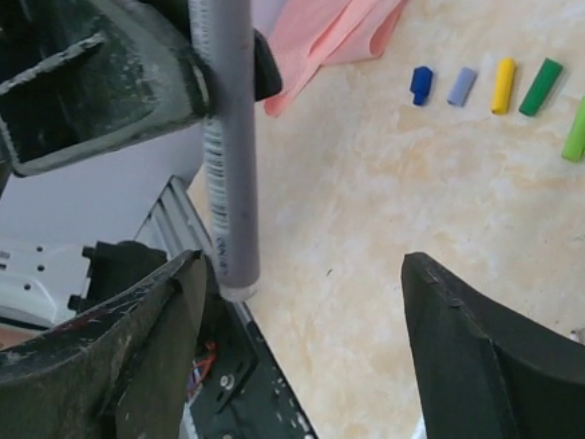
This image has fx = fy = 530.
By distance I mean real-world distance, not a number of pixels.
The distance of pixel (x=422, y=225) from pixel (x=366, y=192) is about 8 cm.
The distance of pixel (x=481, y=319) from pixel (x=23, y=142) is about 12 cm.
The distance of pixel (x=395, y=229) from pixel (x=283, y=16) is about 42 cm.
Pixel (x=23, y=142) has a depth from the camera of 14 cm.
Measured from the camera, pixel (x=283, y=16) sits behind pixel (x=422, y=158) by 29 cm.
